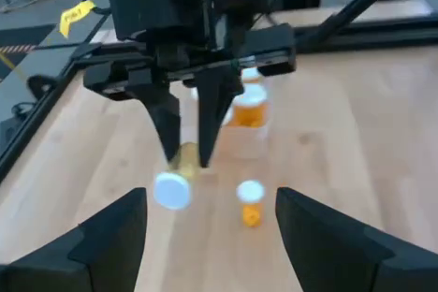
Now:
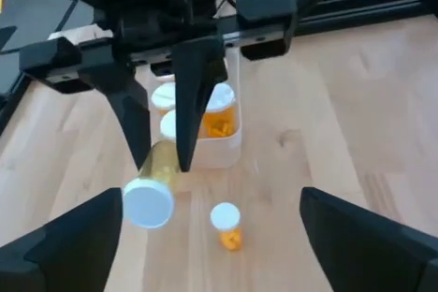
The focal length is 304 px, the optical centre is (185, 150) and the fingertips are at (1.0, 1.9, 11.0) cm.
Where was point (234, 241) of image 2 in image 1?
[254, 219]
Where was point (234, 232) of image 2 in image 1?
[255, 210]
